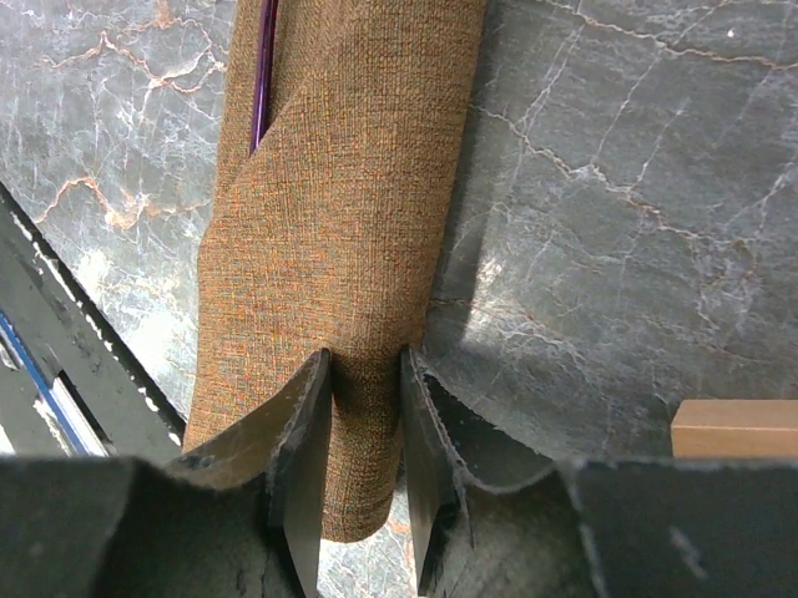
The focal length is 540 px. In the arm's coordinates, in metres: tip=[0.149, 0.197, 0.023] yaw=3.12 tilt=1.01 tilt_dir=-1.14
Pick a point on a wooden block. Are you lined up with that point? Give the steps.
Wooden block: pixel (721, 429)
Spot straight below the gripper: (365, 361)
Error right in the picture ≈ 0.084 m
Error up in the picture ≈ -0.005 m
Picture right, in the arm's axes = (cos(yaw), sin(yaw)) = (cos(3.12), sin(3.12)) = (-1.000, 0.022)
Picture up, in the arm's axes = (-sin(yaw), cos(yaw)) = (-0.022, -1.000)
Move = error right · picture right + error up · picture up = 0.084 · (-1.000, 0.022) + (-0.005) · (-0.022, -1.000) = (-0.084, 0.007) m
Goal = tip + move = (0.149, 0.197) + (-0.084, 0.007) = (0.065, 0.204) m
Distance to move = √((-0.084)² + 0.007²) = 0.084 m
Lined up (within 0.02 m)? 0.084 ≥ 0.02, so no
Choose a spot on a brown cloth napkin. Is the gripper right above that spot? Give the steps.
Brown cloth napkin: pixel (321, 243)
Spot straight below the gripper: (365, 361)
Error right in the picture ≈ -0.007 m
Error up in the picture ≈ 0.032 m
Picture right, in the arm's axes = (cos(yaw), sin(yaw)) = (cos(3.12), sin(3.12)) = (-1.000, 0.022)
Picture up, in the arm's axes = (-sin(yaw), cos(yaw)) = (-0.022, -1.000)
Move = error right · picture right + error up · picture up = -0.007 · (-1.000, 0.022) + 0.032 · (-0.022, -1.000) = (0.006, -0.032) m
Goal = tip + move = (0.149, 0.197) + (0.006, -0.032) = (0.155, 0.165) m
Distance to move = √(0.006² + (-0.032)²) = 0.033 m
Lined up (within 0.02 m)? 0.033 ≥ 0.02, so no
